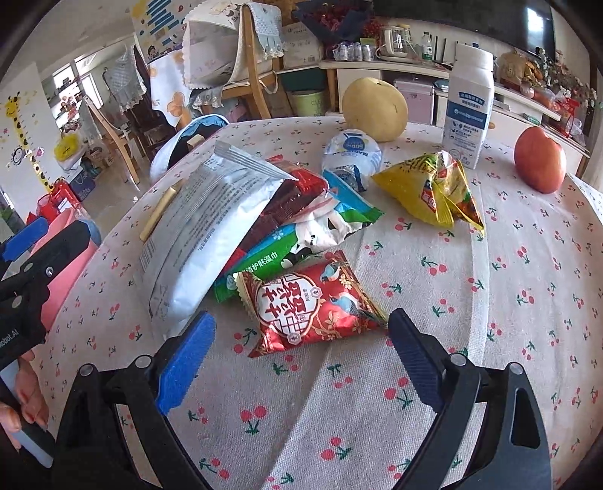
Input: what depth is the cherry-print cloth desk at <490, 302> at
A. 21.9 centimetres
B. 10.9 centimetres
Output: B.
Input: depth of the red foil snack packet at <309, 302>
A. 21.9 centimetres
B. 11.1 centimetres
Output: B.
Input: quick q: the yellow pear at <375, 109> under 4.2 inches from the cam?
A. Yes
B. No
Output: B.
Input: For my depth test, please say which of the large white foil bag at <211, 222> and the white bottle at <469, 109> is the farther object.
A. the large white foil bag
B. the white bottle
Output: B.
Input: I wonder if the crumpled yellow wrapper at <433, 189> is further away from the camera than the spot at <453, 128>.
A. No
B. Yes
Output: A.
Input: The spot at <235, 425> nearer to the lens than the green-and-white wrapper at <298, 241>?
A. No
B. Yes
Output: B.
